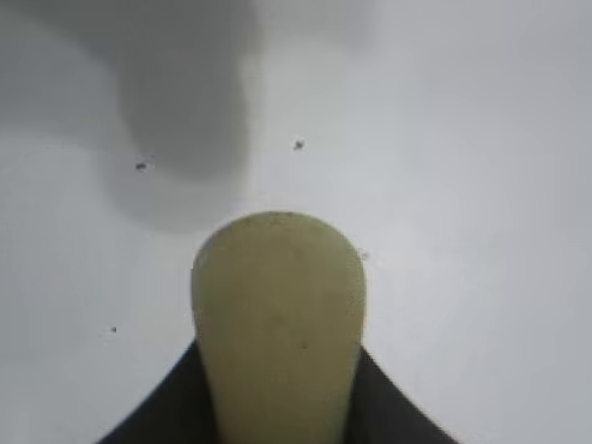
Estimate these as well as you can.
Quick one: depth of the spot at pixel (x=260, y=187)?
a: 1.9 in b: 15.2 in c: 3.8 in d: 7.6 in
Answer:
d: 7.6 in
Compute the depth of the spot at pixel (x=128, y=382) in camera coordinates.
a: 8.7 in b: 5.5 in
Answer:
a: 8.7 in
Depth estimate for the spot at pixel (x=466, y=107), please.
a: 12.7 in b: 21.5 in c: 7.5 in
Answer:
c: 7.5 in
